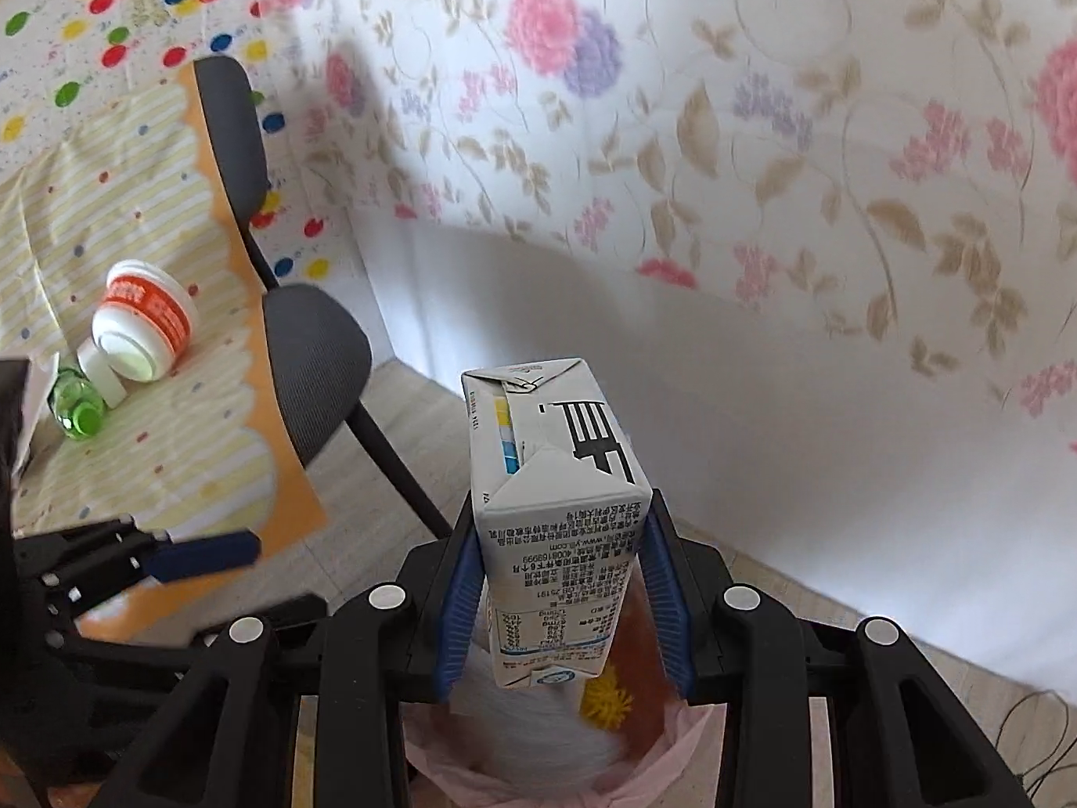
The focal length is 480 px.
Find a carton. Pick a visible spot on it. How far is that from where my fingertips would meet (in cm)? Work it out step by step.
Where the fingertips would meet: at (565, 518), depth ~ 12.9 cm
Carton: at (558, 486), depth ~ 10.6 cm
Forward = object depth - fingertip depth = 10.6 - 12.9 = -2.3 cm
Right of the fingertips ~ -0.2 cm
Down from the fingertips ~ -1.4 cm
Distance = sqrt(forward**2 + right**2 + down**2) = sqrt((-2.3)**2 + (-0.2)**2 + (-1.4)**2) = 2.7 cm
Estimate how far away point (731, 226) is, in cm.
40.6
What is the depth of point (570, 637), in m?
0.13
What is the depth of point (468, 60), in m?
0.48
